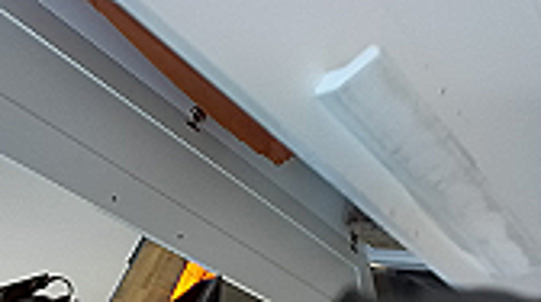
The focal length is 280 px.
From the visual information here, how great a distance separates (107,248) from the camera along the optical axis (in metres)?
1.998

